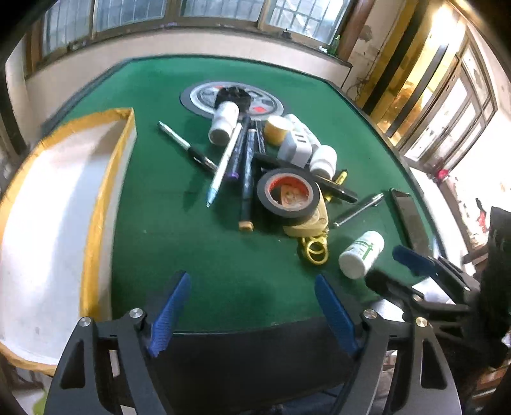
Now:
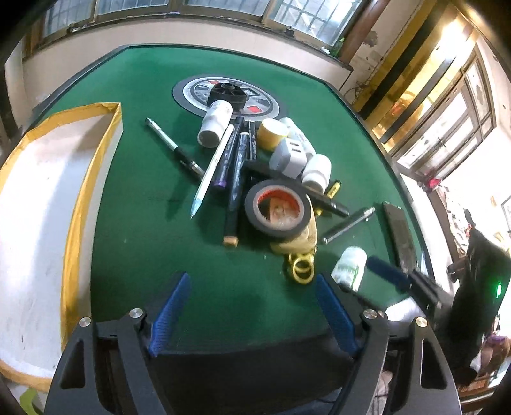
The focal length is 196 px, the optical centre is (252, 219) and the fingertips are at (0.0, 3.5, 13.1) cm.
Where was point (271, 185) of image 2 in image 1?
[280, 173]
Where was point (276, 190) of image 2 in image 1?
[285, 177]
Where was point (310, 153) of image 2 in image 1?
[316, 144]
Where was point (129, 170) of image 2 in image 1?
[146, 170]
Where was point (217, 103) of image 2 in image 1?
[223, 104]
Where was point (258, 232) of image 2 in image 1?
[272, 215]
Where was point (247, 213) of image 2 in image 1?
[260, 199]
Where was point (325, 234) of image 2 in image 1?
[336, 219]
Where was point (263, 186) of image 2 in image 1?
[273, 174]
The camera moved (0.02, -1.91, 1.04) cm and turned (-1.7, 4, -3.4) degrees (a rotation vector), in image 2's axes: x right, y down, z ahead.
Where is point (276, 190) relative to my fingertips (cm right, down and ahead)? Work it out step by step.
Match in image 1: (285, 177)
Lens distortion: small
With the camera's turn undone = (285, 177) rotated by (1.7, -4, 3.4) degrees = (274, 173)
Parallax in y = 173 - 190 = -17 px
Pixels from centre = 173 - 219 = -46 px
Depth = (focal length * move down - pixels from centre * move ahead) / parallax = (196 * (-1.91) - (-46) * 1.04) / (-17) = (-374.36 - (-47.84)) / (-17) = -326.52 / (-17) = 19.2 cm
Right of the camera = (x - centre x) * depth / focal length = (276 - 252) * 19.2 / 196 = 2.4 cm
Down from the camera = (y - centre y) * depth / focal length = (190 - 219) * 19.2 / 196 = -2.8 cm
Offset = (right, down, depth) - fingertips = (2.4, -2.8, 19.2) - (0.0, 3.5, 13.1) = (2.4, -6.3, 6.1) cm
If I closed now, would that point be between the fingertips? no
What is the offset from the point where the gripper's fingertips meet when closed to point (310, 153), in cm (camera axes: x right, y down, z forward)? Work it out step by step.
Match in image 1: (316, 144)
Lens distortion: too large to triangulate
Estimated depth: about 25.2 cm
Right of the camera: about 8.0 cm
Down from the camera: about -9.1 cm
Offset = (right, down, depth) - fingertips = (8.0, -9.1, 25.2) - (0.0, 3.5, 13.1) = (8.0, -12.6, 12.1) cm
If I closed now, would that point be between the fingertips? no
